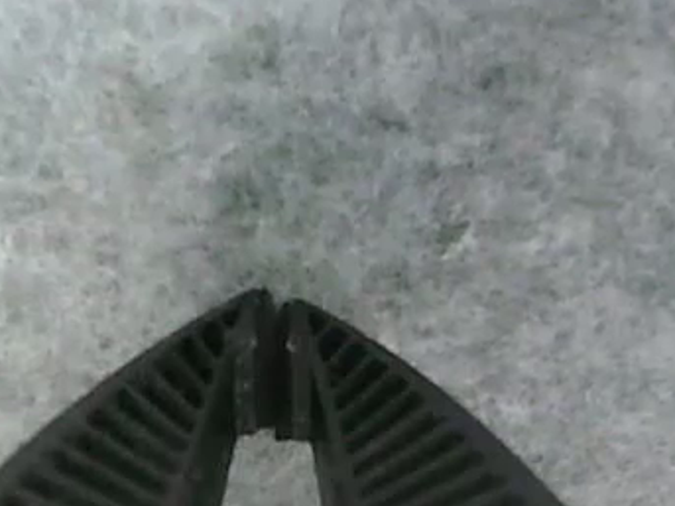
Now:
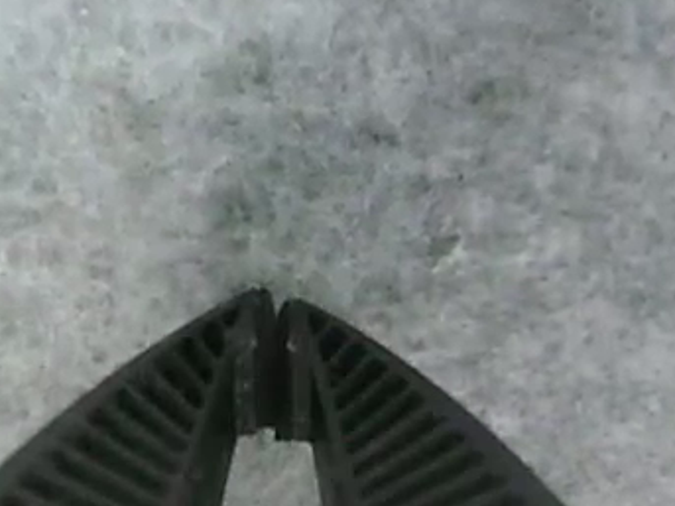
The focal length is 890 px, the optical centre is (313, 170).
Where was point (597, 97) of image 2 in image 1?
[609, 83]
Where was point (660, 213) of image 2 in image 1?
[672, 200]
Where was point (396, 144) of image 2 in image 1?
[406, 130]
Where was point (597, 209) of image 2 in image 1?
[608, 196]
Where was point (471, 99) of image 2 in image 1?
[481, 85]
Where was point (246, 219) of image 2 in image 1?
[254, 205]
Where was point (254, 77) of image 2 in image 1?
[262, 63]
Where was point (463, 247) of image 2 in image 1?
[473, 234]
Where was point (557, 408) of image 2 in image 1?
[567, 397]
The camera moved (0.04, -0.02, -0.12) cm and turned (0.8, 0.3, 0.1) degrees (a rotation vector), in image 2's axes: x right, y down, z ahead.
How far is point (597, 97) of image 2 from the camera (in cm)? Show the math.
In image 1: (609, 83)
Lens distortion: small
With the camera's turn undone = (609, 83) rotated by (-0.8, -0.3, -0.1) degrees = (603, 95)
Disparity in x = 603 - 597 = 6 px, too small to triangulate
Depth by eye ~ 12.5 cm
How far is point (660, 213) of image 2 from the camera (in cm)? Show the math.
In image 1: (672, 200)
Lens distortion: small
With the camera's turn undone = (672, 200) rotated by (-0.8, -0.3, -0.1) degrees = (667, 212)
Disparity in x = 667 - 660 = 7 px, too small to triangulate
Depth by eye ~ 12.9 cm
